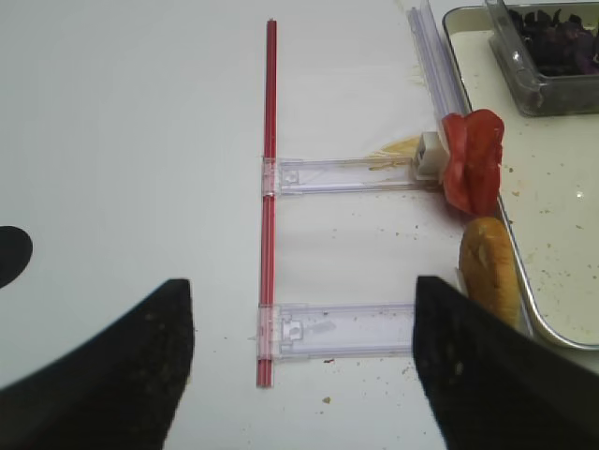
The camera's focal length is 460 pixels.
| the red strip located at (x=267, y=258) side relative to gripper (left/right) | Left. |
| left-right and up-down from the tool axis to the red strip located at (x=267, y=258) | Left 0.025 m, then down 0.105 m. |
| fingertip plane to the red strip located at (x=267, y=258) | 0.224 m. |
